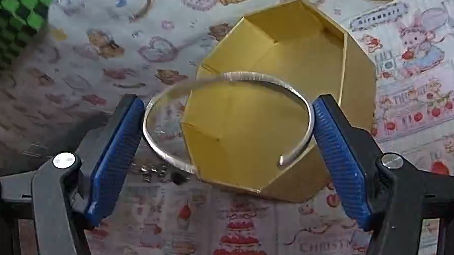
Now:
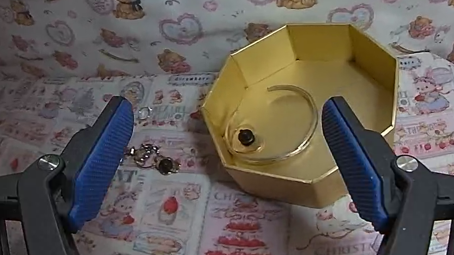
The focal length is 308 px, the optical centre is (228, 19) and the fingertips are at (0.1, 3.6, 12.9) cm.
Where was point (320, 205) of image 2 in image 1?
[302, 200]
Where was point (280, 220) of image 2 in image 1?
[268, 217]
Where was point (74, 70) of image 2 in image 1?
[105, 105]
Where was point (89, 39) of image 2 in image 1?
[99, 79]
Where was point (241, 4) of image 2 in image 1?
[191, 15]
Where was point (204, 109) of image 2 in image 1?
[185, 123]
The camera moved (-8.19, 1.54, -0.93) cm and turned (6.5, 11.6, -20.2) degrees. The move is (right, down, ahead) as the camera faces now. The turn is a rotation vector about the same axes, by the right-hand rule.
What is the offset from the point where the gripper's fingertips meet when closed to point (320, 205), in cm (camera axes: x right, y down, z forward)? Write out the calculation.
In image 1: (302, 200)
Lens distortion: too large to triangulate
Estimated depth ~ 14.5 cm
Right of the camera ~ 5.2 cm
Down from the camera ~ 10.5 cm
Offset = (right, down, depth) - fingertips = (5.2, 10.5, 14.5) - (0.1, 3.6, 12.9) = (5.1, 6.9, 1.6) cm
Is that point where the fingertips would close? no
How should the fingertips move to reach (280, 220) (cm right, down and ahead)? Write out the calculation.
In image 1: (268, 217)
Lens distortion: too large to triangulate
Estimated depth ~ 15.1 cm
Right of the camera ~ 3.0 cm
Down from the camera ~ 11.8 cm
Offset = (right, down, depth) - fingertips = (3.0, 11.8, 15.1) - (0.1, 3.6, 12.9) = (2.9, 8.2, 2.2) cm
Is that point where the fingertips would close? no
